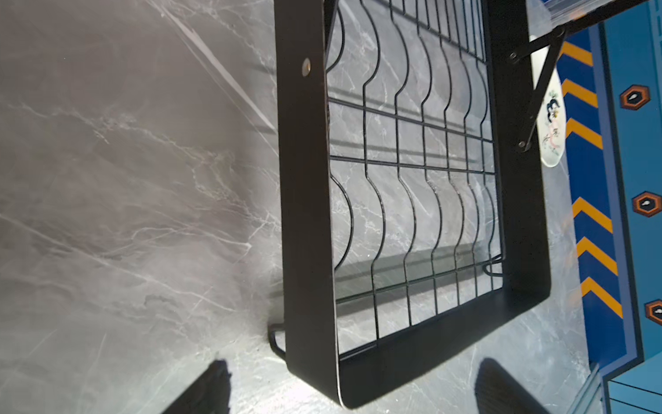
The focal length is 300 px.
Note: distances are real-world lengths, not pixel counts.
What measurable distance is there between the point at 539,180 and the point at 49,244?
0.384 meters

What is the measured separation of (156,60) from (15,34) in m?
0.051

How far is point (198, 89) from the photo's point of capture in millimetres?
179

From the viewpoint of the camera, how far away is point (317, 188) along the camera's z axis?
0.465 feet

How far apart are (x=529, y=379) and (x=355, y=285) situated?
1.188 ft

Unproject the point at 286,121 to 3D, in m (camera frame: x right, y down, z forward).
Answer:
(-0.024, -0.044, 0.166)

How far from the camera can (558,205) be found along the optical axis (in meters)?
0.519

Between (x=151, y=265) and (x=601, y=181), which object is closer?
(x=151, y=265)

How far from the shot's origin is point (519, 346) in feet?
1.270

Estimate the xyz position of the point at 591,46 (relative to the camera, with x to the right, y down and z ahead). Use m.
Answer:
(0.550, -0.317, 0.579)

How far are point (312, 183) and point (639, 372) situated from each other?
0.815m

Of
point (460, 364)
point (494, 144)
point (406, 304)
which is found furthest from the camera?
point (494, 144)

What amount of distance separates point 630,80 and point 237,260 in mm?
777

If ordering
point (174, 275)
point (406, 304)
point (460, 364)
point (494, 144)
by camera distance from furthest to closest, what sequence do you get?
1. point (494, 144)
2. point (460, 364)
3. point (406, 304)
4. point (174, 275)

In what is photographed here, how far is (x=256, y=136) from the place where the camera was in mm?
196

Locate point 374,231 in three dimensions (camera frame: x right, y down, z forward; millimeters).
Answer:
(37, 19, 243)

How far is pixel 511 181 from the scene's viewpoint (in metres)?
0.316

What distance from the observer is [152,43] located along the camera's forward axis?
0.168m

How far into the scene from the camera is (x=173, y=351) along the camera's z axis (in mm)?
162

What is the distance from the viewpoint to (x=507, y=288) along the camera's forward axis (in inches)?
12.67

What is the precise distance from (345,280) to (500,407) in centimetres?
15.3

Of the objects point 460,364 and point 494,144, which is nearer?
point 460,364

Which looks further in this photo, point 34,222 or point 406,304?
point 406,304
